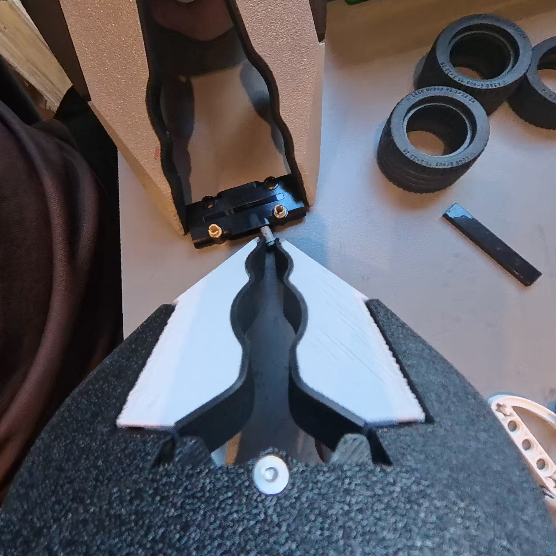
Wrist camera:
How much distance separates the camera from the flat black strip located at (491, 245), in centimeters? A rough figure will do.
Roughly 14 centimeters.

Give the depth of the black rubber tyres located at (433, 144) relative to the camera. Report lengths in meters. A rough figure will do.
Roughly 0.16 meters.

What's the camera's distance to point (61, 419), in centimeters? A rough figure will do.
Roughly 6 centimeters.

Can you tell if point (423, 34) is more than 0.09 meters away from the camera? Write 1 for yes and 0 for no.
1

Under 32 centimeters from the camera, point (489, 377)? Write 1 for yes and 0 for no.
1

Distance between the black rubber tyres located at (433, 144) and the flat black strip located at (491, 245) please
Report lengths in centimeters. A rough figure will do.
Roughly 6 centimeters.

